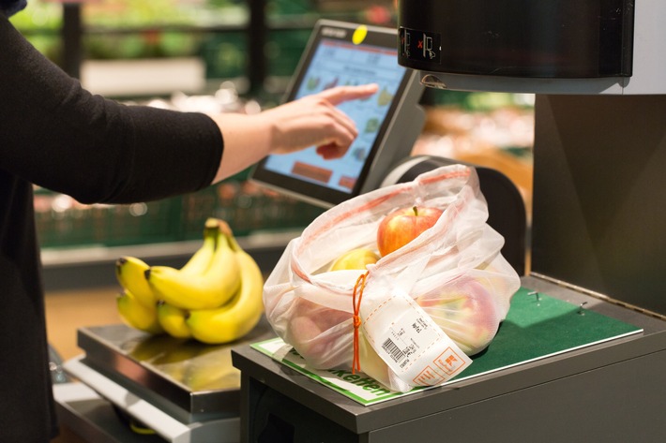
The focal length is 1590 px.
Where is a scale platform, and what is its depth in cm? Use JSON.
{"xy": [169, 369], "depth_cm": 197.6}
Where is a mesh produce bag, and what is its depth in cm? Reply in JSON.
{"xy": [397, 288], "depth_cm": 166.8}
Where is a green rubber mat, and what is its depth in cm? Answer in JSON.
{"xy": [505, 352], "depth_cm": 175.4}
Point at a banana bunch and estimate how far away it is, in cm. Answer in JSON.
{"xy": [194, 291], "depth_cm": 204.6}
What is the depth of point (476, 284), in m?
1.72
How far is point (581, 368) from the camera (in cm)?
175.4
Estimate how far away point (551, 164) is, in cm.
201.7
